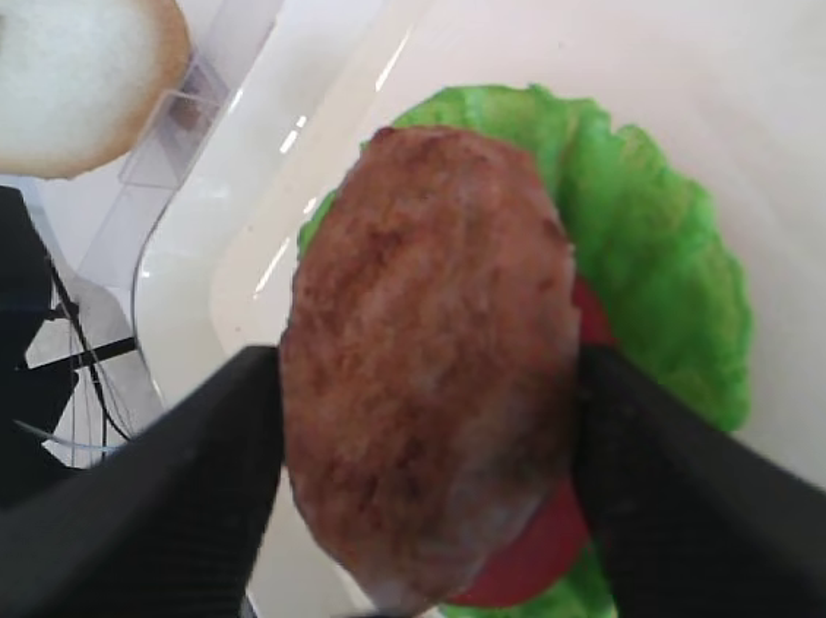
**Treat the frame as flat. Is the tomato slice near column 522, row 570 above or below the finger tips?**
below

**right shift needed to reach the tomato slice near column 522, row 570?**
yes

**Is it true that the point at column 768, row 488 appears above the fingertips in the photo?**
no

